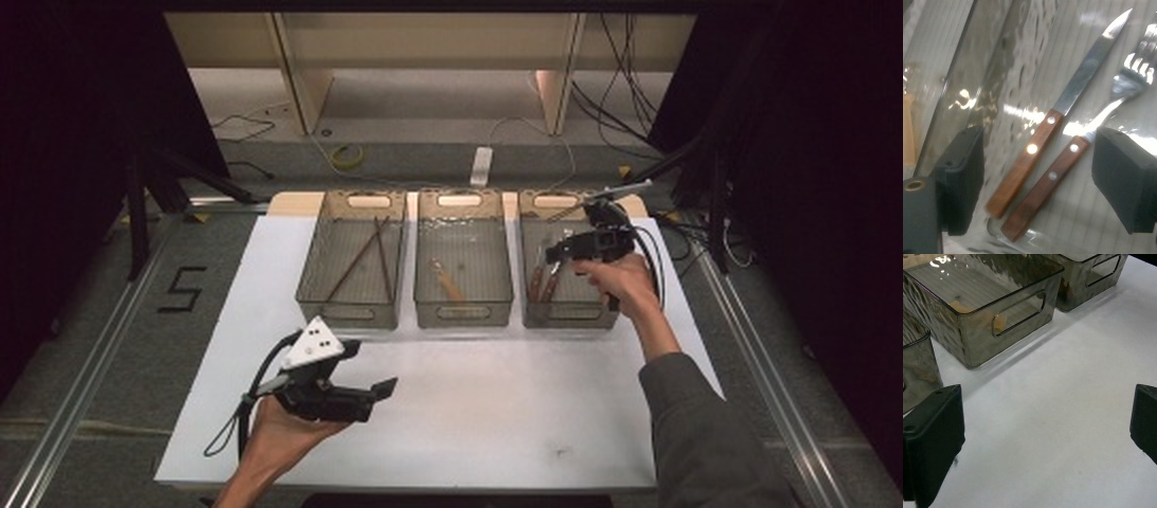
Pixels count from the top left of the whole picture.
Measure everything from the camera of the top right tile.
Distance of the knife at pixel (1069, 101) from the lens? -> About 20.0 cm.
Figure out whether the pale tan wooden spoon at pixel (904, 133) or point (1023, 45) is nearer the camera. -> Point (1023, 45).
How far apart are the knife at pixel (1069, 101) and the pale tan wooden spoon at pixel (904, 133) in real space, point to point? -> About 17.4 cm.
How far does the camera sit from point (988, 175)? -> About 17.7 cm.
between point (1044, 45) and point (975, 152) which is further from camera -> Point (1044, 45).
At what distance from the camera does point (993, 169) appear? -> About 18.3 cm.
